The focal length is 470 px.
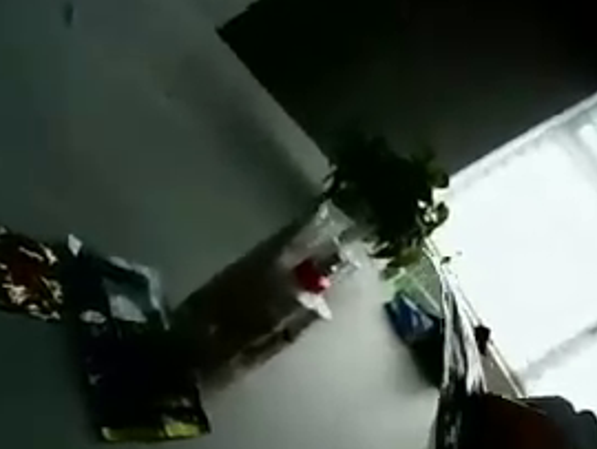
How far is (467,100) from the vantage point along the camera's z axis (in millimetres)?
2735

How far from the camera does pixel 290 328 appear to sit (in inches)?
16.27

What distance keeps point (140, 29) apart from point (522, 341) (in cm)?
229.7

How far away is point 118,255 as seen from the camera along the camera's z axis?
0.407m

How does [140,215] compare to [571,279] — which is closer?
[140,215]

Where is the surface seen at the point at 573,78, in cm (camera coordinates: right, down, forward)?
(167.4, -97.9, 250.1)

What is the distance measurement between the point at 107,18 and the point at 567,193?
99.07 inches

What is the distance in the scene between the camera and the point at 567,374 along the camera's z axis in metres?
2.055

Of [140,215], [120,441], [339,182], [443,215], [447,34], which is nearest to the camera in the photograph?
[120,441]

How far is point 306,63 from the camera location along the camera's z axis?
3.213 m

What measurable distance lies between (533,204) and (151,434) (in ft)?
8.449

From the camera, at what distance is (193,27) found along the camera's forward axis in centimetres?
106.4

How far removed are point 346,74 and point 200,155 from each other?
257.9 cm

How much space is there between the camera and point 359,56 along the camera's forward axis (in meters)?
3.079

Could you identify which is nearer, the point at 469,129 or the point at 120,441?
the point at 120,441

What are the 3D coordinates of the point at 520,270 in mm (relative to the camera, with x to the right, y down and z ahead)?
(1206, 253, 2342)

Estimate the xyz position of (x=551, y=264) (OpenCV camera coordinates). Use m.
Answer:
(1.367, 0.213, 2.272)

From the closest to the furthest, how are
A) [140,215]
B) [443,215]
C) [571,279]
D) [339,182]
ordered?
[140,215], [339,182], [443,215], [571,279]

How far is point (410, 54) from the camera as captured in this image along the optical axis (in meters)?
2.954

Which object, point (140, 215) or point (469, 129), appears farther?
point (469, 129)

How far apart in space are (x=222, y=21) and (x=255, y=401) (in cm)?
308.6

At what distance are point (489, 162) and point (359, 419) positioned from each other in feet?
7.599

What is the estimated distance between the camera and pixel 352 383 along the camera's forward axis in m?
0.712
